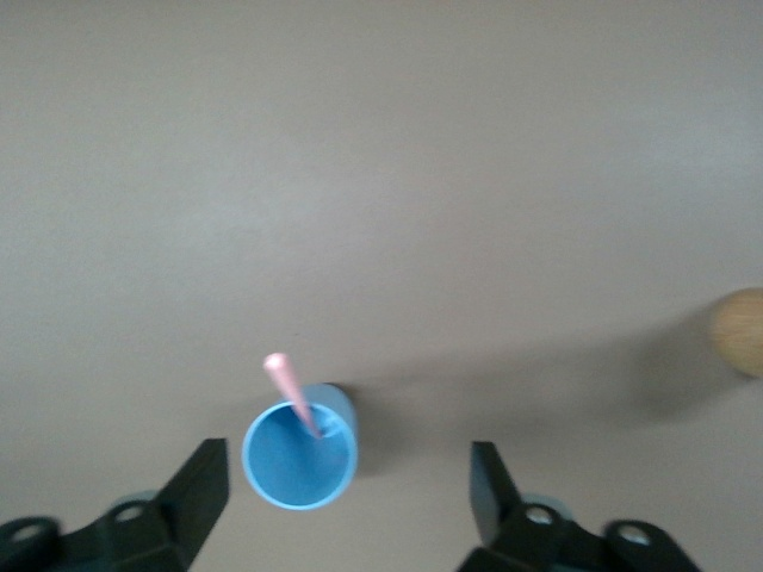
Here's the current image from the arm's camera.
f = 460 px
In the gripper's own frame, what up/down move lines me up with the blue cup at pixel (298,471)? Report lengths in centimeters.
11 cm down.
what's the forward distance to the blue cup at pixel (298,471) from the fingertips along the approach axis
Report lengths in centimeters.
~19 cm.
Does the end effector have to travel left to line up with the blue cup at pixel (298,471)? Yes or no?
Yes.
